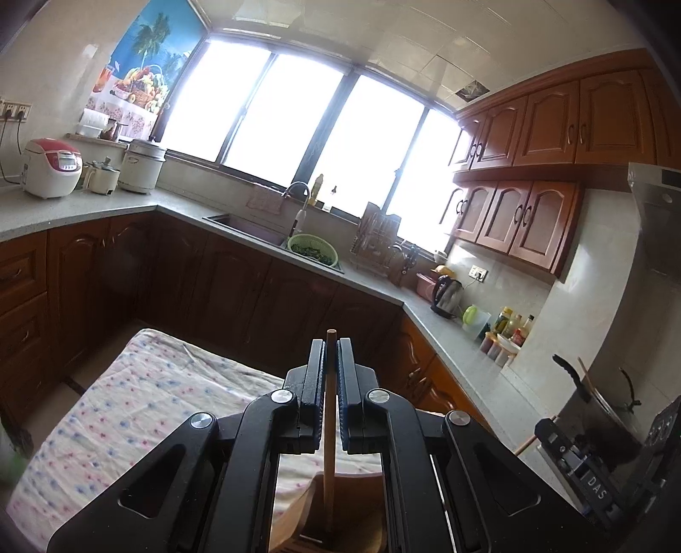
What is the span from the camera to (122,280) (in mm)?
1047

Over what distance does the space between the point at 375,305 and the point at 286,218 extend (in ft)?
2.767

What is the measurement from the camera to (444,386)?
2.613ft

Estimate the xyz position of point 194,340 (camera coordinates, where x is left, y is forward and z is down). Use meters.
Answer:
(0.772, 1.359, 0.353)

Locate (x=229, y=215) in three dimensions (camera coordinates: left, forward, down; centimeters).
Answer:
(64.8, 162.3, -42.5)

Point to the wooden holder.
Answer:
(298,519)

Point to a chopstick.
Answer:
(328, 429)

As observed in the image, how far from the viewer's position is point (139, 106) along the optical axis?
3.969ft

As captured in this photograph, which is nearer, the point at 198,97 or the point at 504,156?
the point at 504,156

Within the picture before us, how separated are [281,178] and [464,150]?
135.4cm

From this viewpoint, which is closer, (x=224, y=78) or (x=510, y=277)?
(x=510, y=277)

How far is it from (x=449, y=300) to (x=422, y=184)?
1020mm

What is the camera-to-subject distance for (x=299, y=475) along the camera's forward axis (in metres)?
0.291

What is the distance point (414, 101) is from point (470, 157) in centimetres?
78.4

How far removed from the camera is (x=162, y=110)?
1500 mm

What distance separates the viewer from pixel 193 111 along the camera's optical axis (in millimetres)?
1629

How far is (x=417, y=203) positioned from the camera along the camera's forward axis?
1.957 m

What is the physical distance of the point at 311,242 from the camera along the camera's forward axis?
1.576 metres
